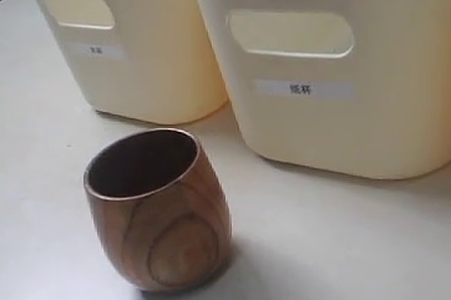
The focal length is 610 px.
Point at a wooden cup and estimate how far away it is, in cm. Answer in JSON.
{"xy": [173, 252], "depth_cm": 31.8}
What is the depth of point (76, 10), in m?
0.496
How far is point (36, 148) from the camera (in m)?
0.542
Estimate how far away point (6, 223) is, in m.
0.457
